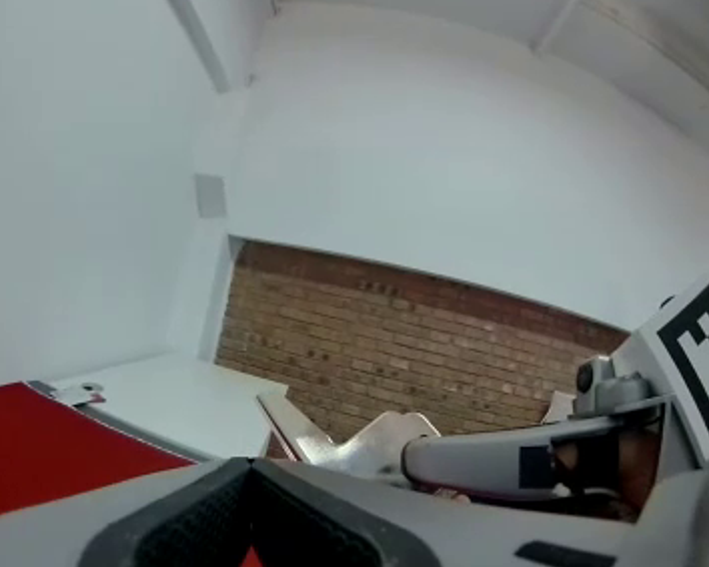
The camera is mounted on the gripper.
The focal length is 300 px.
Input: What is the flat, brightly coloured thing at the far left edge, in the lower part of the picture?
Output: It is a flat red surface with a dark and grey edge.
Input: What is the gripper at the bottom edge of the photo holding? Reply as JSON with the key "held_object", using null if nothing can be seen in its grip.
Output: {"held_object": null}
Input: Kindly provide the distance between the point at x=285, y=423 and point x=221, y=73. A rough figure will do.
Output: 164 centimeters
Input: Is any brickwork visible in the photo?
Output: Yes, there is.
